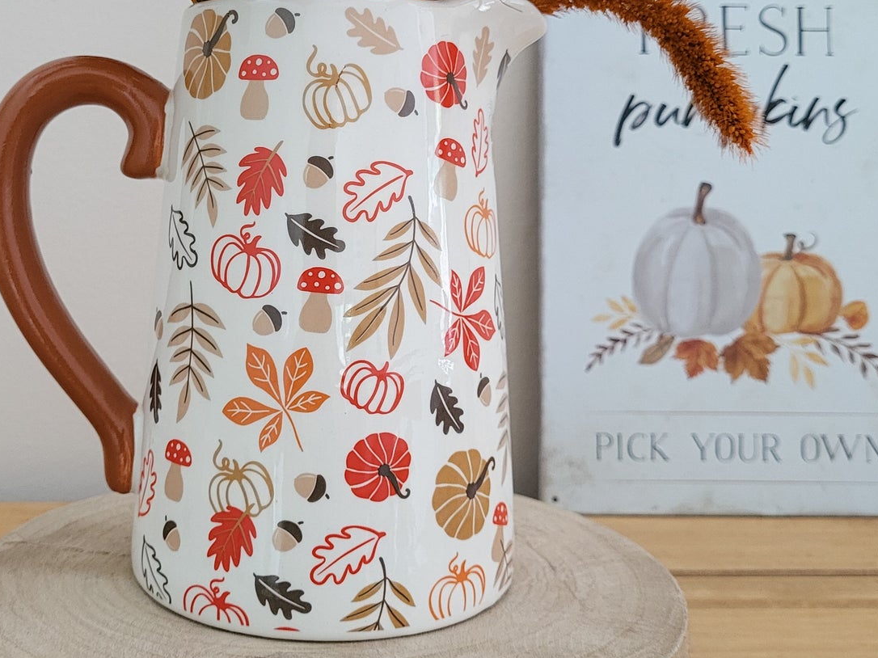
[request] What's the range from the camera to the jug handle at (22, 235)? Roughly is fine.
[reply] roughly 0.54 meters
